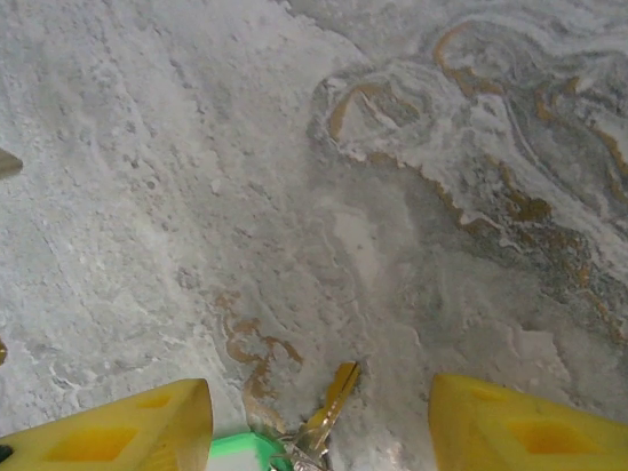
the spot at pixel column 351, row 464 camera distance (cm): 10
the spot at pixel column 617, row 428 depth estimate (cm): 7
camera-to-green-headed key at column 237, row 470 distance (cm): 11
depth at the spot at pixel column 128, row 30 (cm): 12
